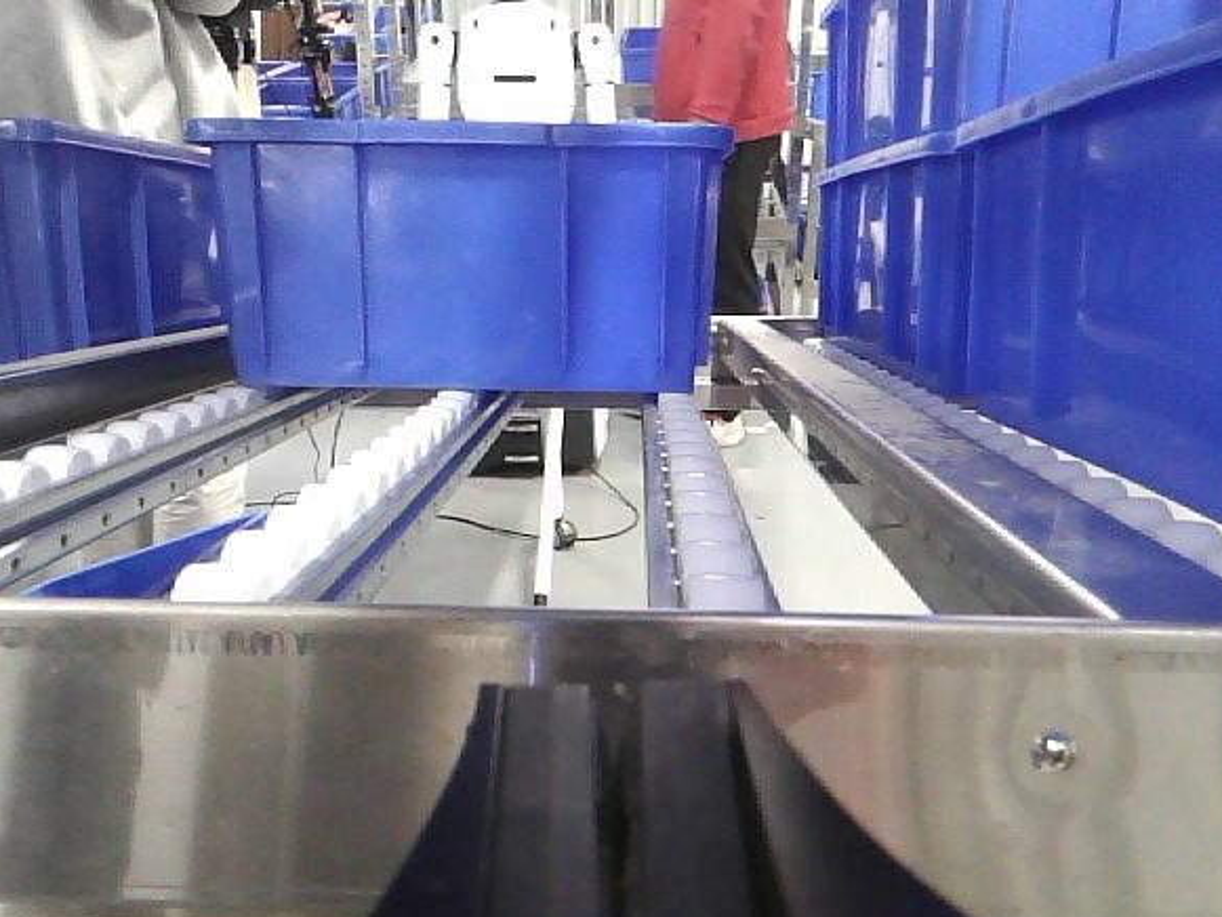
Query: I'm curious how wide the blue bin at (446, 253) is.
Result: 17.1 centimetres.
Query: Estimate the physical length of the blue bin at (446, 253) from the picture.
Result: 32.1 centimetres.
